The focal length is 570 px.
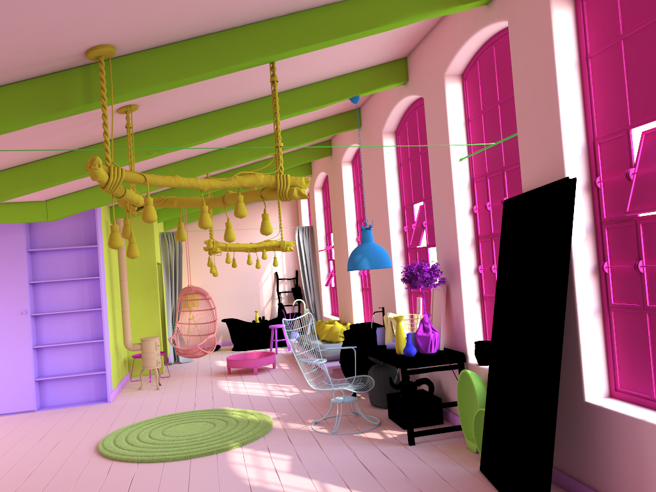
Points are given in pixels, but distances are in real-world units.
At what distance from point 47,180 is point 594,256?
5070 mm

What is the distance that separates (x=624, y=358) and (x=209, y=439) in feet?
13.3

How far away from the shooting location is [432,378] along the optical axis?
6540 millimetres

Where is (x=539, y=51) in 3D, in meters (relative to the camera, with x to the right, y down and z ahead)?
(1.53, -1.45, 4.11)

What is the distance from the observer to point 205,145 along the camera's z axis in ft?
24.9

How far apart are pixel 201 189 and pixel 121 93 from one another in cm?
86

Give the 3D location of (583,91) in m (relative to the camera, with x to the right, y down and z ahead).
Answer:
(1.79, -1.12, 3.98)

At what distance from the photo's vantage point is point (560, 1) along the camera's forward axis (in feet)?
13.0

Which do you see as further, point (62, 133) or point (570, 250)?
point (62, 133)

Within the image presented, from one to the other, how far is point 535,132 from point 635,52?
2.83 feet

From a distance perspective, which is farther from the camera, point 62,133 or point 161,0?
point 62,133

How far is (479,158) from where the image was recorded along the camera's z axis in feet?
18.2

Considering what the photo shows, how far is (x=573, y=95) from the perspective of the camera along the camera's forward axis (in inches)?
156

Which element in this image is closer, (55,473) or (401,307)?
(55,473)

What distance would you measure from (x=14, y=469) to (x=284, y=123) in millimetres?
5213

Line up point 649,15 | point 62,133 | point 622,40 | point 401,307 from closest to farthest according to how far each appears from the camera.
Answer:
point 649,15 < point 622,40 < point 62,133 < point 401,307

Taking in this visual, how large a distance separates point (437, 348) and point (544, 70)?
9.36 ft

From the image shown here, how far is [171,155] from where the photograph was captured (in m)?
7.49

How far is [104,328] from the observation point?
8449 mm

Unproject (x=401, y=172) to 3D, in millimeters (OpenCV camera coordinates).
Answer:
(989, -1086, 7661)

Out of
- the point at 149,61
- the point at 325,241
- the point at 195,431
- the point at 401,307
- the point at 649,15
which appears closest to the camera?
the point at 649,15

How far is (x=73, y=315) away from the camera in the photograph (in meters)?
8.58

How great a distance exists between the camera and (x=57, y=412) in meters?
8.02
